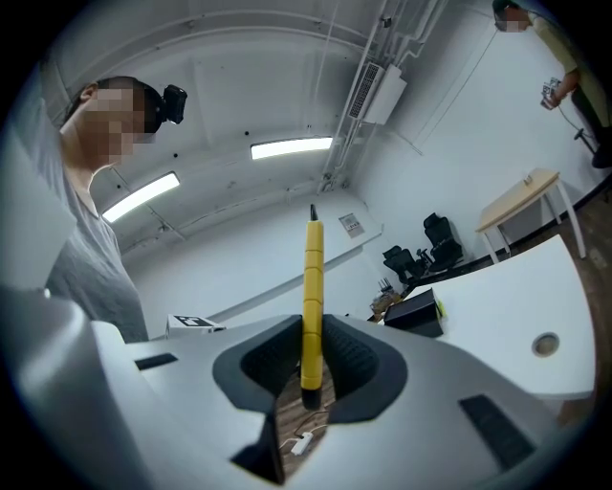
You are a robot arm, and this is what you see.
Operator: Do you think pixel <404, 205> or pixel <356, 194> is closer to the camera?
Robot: Pixel <404, 205>.
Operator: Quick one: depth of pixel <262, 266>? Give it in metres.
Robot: ~2.27 m.
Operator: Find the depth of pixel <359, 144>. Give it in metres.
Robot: ~2.43 m.
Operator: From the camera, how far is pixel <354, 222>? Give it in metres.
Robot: ~2.98 m.
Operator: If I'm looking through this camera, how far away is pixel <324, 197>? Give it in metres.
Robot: ~3.11 m.
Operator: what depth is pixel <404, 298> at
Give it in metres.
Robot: ~2.32 m.
